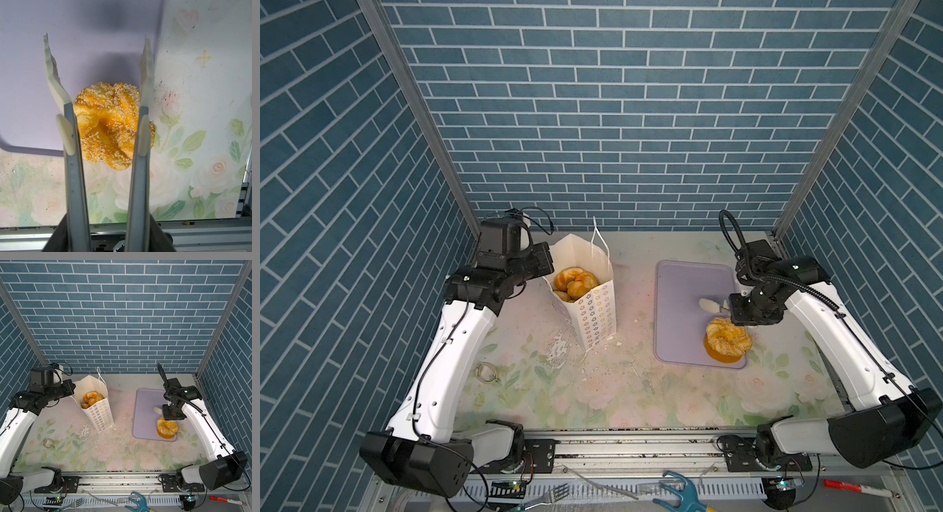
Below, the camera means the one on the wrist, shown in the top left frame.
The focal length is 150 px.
jaw tip to the sugar-speckled twist at (110, 125) distance: 15.4 centimeters
